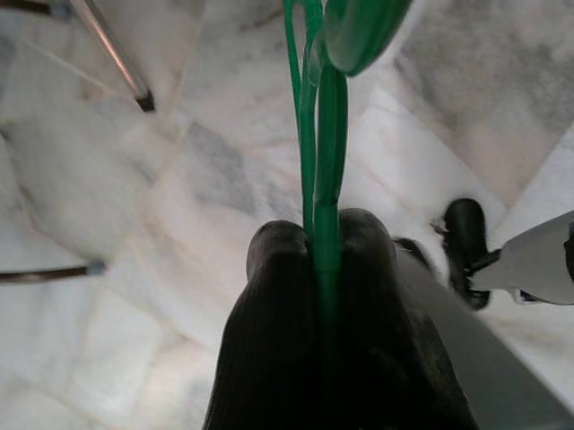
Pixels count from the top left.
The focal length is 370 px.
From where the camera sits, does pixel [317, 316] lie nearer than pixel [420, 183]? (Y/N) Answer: Y
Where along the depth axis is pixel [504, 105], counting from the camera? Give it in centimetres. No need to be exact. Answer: about 60 cm
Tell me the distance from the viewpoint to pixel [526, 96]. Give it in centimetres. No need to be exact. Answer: about 59 cm
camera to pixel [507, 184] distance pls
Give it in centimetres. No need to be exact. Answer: about 61 cm
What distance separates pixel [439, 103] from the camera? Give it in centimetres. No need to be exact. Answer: about 60 cm
